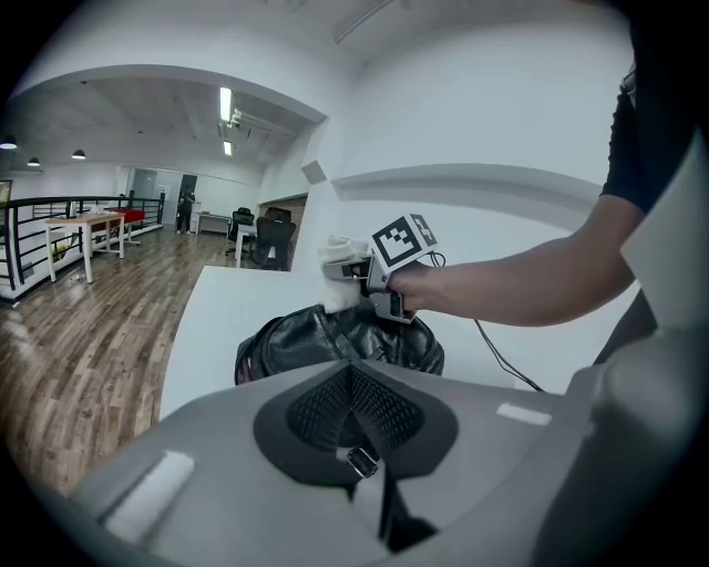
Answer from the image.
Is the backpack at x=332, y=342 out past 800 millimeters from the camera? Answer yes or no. no
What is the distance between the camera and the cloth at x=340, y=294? approx. 316 millimeters
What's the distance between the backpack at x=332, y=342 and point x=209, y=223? approx. 6540 millimeters
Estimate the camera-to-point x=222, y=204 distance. approx. 4512 millimeters
